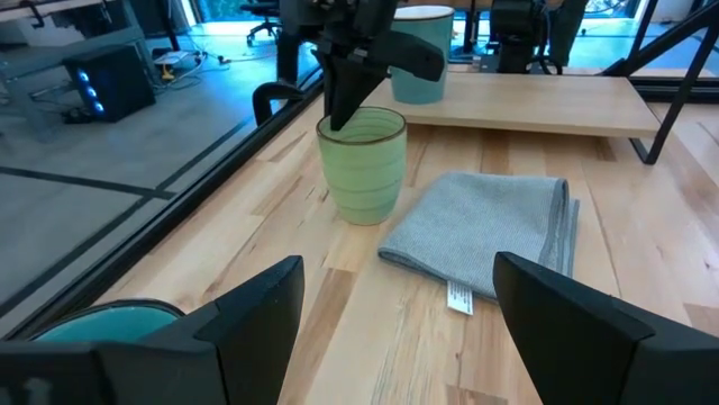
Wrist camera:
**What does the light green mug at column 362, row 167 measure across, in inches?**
Something like 3.2 inches.

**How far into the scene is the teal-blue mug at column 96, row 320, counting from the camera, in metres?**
Maybe 0.203 metres.

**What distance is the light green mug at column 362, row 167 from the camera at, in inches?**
The depth is 12.8 inches.

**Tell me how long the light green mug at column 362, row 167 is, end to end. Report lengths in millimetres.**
Probably 121 millimetres.

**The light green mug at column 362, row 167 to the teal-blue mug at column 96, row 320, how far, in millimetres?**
Roughly 218 millimetres.

